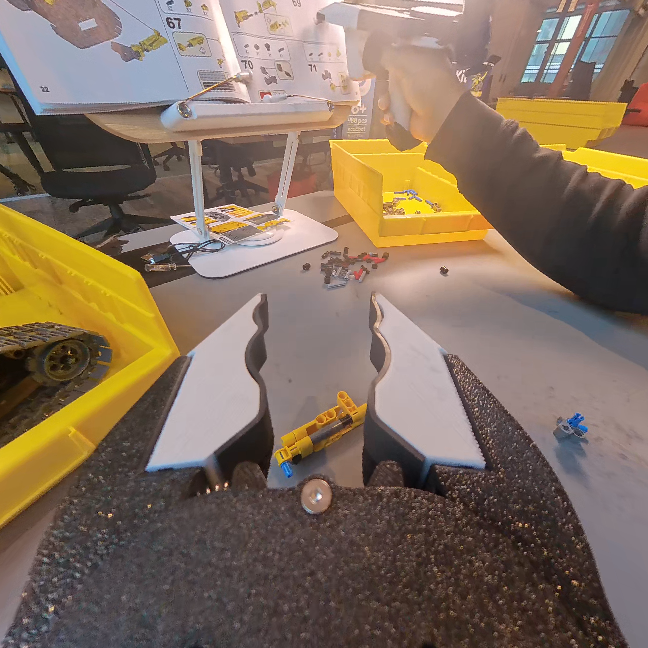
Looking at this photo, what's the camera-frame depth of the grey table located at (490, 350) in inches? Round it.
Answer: 10 in.
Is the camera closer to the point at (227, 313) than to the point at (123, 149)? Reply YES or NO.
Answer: YES
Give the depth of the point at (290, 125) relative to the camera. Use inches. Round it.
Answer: It's about 13 in away.
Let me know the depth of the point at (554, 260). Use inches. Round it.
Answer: That's 12 in.
